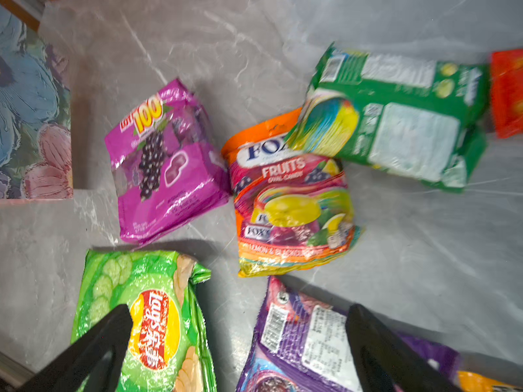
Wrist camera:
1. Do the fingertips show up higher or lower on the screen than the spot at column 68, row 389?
higher
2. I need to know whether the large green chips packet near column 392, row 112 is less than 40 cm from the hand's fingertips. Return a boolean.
true
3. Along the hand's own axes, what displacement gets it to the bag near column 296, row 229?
right by 5.4 cm; down by 3.8 cm; forward by 11.3 cm
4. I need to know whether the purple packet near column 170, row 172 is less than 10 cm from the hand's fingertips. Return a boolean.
false
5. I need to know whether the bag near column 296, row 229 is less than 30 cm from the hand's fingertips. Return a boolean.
true
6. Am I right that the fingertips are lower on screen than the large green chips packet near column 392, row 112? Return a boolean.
true
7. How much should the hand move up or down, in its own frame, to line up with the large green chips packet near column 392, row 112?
up by 5.8 cm
